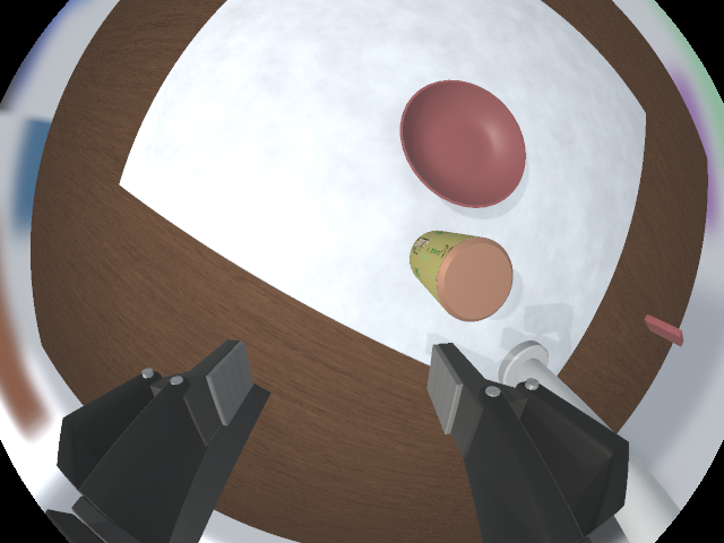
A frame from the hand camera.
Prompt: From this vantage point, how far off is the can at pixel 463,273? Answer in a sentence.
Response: The can at pixel 463,273 sits 6.6 inches from the camera.

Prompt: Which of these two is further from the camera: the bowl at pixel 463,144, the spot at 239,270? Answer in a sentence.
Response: Of the bowl at pixel 463,144 and the spot at 239,270, the more distant from the viewpoint is the spot at 239,270.

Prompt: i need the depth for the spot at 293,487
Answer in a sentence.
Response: From the lens, the spot at 293,487 is about 63.4 inches away.

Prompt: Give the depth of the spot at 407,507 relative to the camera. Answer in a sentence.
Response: From where the picture was taken, the spot at 407,507 is about 66.3 inches away.

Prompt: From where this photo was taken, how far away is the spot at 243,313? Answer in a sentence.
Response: The estimated depth of the spot at 243,313 from the camera is 49.5 inches.

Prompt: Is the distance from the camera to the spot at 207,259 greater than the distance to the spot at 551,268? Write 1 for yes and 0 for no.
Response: 1

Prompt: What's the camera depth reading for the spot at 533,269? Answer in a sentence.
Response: In camera coordinates, the spot at 533,269 has a depth of 11.4 inches.

